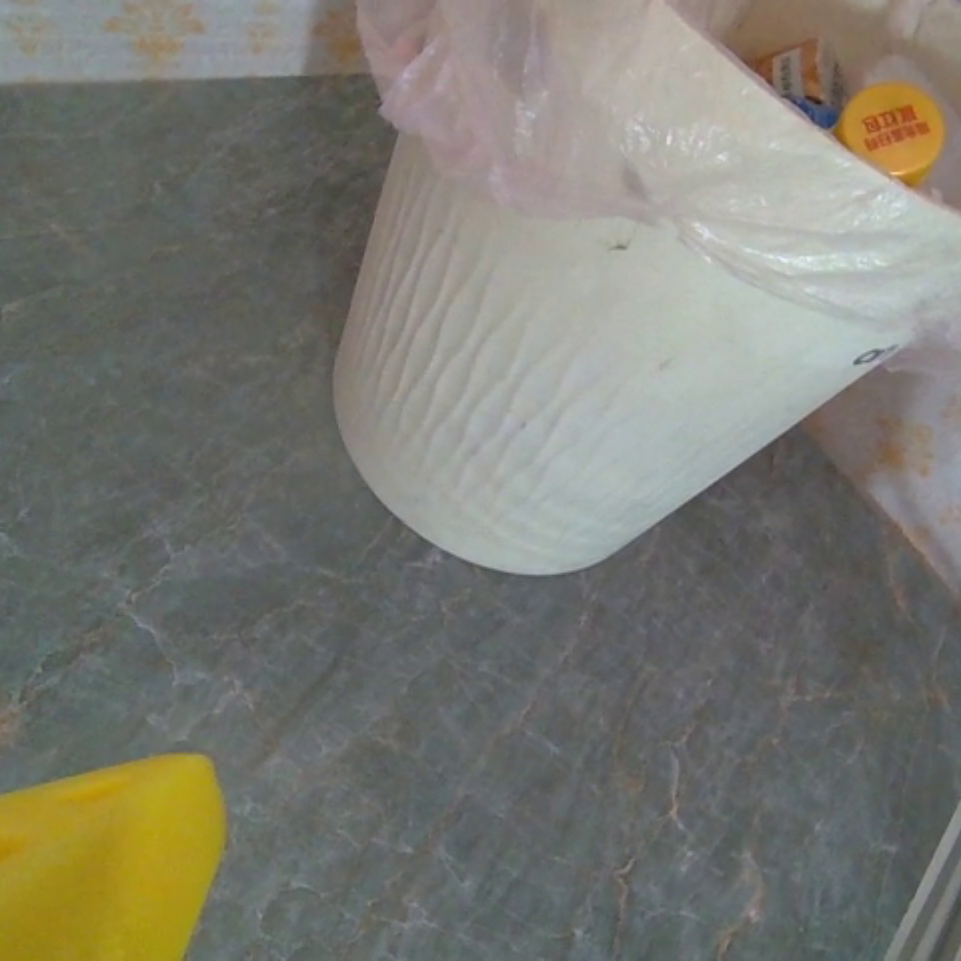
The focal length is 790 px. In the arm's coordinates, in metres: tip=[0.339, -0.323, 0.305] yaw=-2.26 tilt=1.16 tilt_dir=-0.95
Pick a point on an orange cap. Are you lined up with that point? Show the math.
Orange cap: at (889, 125)
Where the gripper would land if lowered straight down: below the picture
Offset right in the picture: about 0.083 m
Offset up in the picture: about 0.187 m
Picture right, in the arm's axes = (cos(yaw), sin(yaw)) = (cos(-2.26), sin(-2.26)) = (-0.636, -0.772)
Picture up, in the arm's axes = (-sin(yaw), cos(yaw)) = (0.772, -0.636)
Move = offset right * picture right + offset up * picture up = 0.083 * (-0.636, -0.772) + 0.187 * (0.772, -0.636) = (0.092, -0.183) m
Goal = tip + move = (0.339, -0.323) + (0.092, -0.183) = (0.431, -0.506) m
Distance to move = sqrt(0.092^2 + (-0.183)^2) = 0.205 m
Lined up (within 0.02 m)? 0.205 >= 0.02, so no
